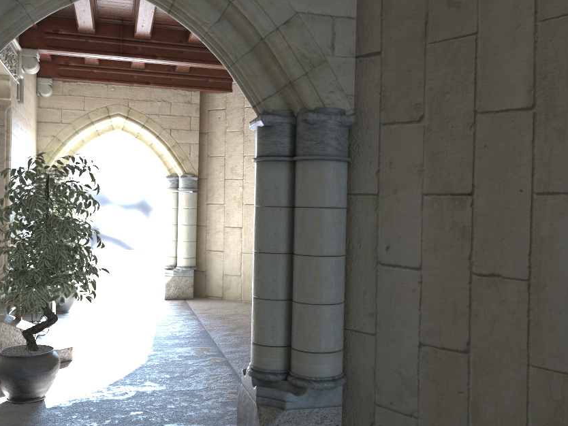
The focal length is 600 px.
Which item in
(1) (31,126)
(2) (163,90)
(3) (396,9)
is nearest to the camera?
(3) (396,9)

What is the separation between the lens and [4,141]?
5985 mm

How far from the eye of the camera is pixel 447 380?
8.59 feet

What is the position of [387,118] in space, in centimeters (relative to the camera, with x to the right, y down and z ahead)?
(49, -45, 288)

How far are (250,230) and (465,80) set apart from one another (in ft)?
19.5

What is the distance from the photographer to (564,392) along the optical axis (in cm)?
227

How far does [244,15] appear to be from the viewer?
112 inches

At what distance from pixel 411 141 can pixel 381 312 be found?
2.70ft

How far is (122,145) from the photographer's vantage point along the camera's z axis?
10063 mm

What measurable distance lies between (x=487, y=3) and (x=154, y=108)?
254 inches

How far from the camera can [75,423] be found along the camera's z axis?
11.5 feet

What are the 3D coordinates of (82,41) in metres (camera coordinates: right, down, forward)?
(-2.18, -1.86, 6.58)

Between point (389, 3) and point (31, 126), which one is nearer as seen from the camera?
point (389, 3)

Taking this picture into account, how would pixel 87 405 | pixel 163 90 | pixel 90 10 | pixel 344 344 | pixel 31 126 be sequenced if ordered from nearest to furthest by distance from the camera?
pixel 344 344 → pixel 87 405 → pixel 90 10 → pixel 31 126 → pixel 163 90

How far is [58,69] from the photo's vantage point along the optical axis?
7.91 m

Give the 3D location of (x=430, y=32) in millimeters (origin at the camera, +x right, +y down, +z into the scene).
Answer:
(656, -811, 2719)

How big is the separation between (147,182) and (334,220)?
25.4 feet

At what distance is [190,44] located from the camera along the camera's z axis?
6.88 metres

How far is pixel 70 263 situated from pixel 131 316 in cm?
332

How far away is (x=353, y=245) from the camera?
3.02 meters

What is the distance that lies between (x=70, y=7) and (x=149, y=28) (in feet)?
2.66

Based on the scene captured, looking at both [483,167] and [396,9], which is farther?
[396,9]

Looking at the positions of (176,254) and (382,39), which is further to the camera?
(176,254)
